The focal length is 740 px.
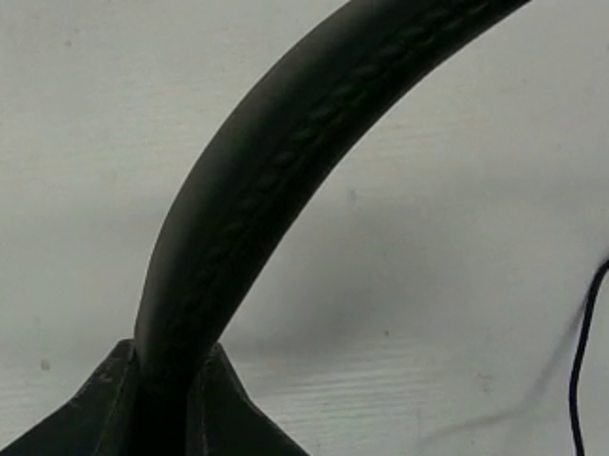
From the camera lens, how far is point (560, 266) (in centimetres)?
37.2

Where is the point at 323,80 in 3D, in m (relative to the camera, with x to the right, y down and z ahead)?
(0.002, -0.021, 0.109)

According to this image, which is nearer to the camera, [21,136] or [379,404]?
[21,136]

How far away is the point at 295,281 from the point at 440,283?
0.228 feet

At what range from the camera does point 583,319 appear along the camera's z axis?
37.5 cm

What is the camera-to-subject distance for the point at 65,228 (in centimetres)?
31.7

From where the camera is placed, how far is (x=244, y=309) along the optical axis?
0.34 meters

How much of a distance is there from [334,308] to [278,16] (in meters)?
0.14

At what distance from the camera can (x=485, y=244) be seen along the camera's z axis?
36.2 cm

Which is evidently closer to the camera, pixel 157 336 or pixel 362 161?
pixel 157 336

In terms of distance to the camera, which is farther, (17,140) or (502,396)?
(502,396)

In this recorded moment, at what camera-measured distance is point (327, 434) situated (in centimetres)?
34.6

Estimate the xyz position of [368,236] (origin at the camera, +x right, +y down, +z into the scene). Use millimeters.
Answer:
(29, 4, 349)

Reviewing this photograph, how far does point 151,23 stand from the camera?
32.6 centimetres

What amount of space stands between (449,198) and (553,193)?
0.169ft

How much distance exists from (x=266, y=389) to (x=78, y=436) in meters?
0.25

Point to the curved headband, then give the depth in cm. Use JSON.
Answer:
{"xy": [344, 97], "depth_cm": 10.9}

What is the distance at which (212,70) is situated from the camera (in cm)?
33.2
